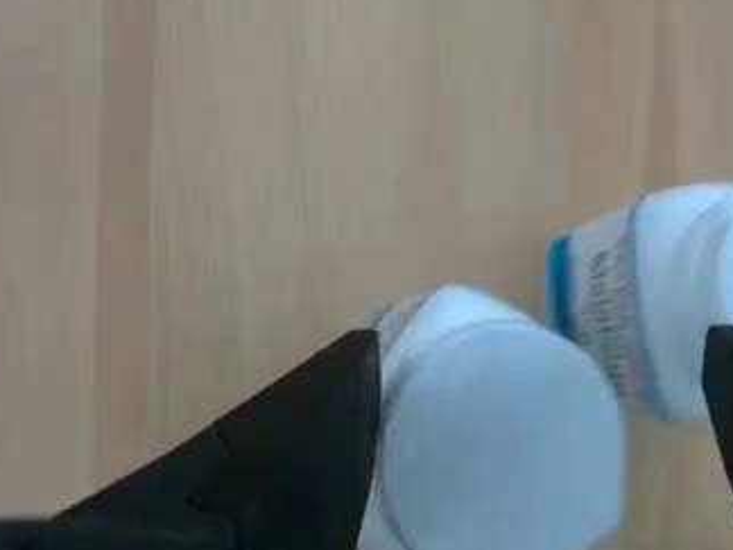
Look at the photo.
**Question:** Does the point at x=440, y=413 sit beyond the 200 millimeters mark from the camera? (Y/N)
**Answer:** N

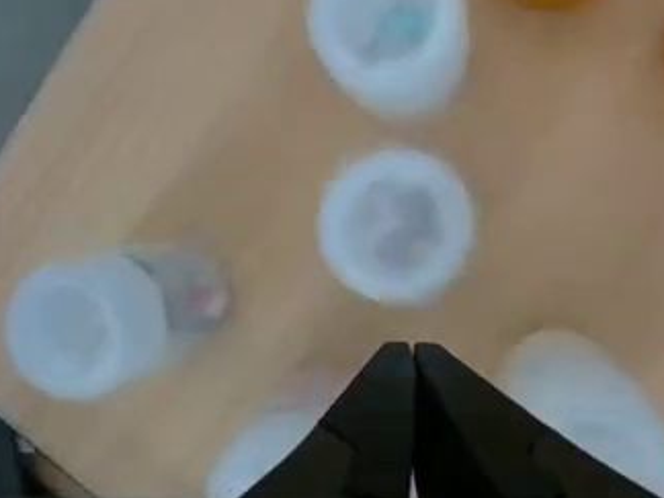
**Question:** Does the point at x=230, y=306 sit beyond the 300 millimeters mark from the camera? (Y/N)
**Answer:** N

